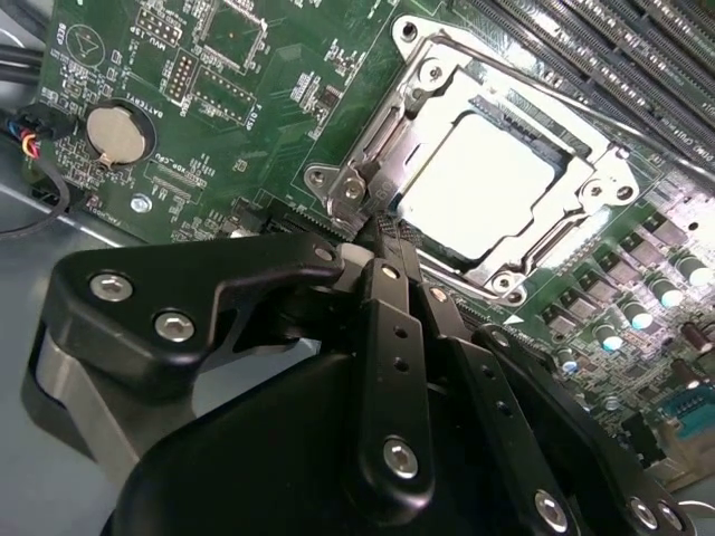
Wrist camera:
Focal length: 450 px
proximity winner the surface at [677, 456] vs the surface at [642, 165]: The surface at [642, 165].
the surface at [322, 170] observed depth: 15.7 centimeters.
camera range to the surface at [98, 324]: 6.4 centimeters.
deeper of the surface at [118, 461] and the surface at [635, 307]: The surface at [635, 307].
